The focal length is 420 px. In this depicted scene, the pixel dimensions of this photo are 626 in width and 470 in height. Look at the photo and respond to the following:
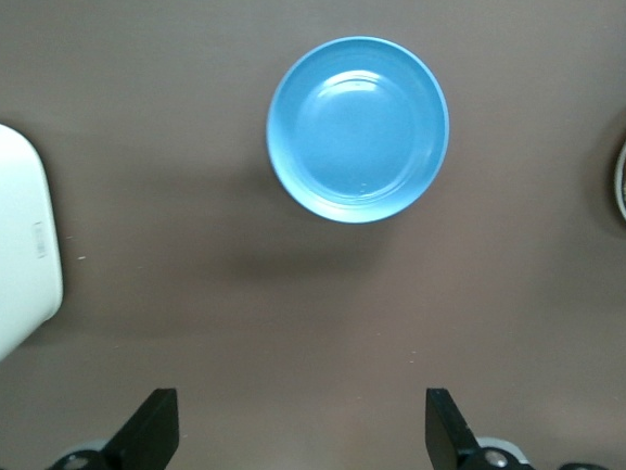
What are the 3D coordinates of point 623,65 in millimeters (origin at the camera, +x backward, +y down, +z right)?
(-474, -198, 363)

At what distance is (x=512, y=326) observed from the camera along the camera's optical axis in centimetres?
58.0

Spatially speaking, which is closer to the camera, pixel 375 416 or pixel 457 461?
pixel 457 461

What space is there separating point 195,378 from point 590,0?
2.154 ft

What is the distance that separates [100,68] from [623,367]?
2.656 ft

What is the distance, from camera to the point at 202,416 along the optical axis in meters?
0.59

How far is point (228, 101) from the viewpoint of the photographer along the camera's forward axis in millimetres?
457

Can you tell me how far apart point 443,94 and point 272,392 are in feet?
1.46

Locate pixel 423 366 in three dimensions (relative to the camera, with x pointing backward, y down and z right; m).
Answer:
(-0.589, 0.187, 0.157)

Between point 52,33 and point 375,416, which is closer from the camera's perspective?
point 52,33

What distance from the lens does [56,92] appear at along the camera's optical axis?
0.44 metres

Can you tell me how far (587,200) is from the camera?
1.725ft

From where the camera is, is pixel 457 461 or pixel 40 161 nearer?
pixel 457 461

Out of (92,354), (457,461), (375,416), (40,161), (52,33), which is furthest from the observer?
(375,416)

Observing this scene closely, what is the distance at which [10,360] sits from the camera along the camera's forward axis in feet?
1.76

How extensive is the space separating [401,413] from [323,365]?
0.490 ft

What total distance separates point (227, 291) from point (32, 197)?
0.23 meters

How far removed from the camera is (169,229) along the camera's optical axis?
49.8 cm

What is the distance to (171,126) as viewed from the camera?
461 mm

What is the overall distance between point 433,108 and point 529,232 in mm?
218

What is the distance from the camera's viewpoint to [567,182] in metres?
0.52

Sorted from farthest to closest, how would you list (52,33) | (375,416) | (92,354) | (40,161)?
(375,416)
(92,354)
(40,161)
(52,33)

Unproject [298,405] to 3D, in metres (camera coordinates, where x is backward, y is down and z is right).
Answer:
(-0.595, 0.242, -0.020)
